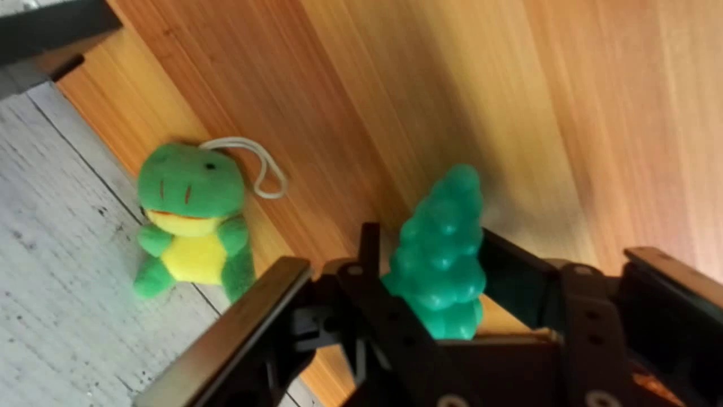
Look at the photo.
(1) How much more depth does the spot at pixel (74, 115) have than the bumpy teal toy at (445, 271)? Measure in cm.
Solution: 3.9 cm
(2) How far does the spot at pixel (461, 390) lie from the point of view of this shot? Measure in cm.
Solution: 7.2 cm
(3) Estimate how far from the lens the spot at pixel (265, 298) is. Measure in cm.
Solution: 10.9 cm
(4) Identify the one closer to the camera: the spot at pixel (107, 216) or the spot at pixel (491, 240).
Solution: the spot at pixel (491, 240)
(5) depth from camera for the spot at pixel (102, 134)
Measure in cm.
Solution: 17.6 cm
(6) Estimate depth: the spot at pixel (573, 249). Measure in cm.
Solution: 16.1 cm
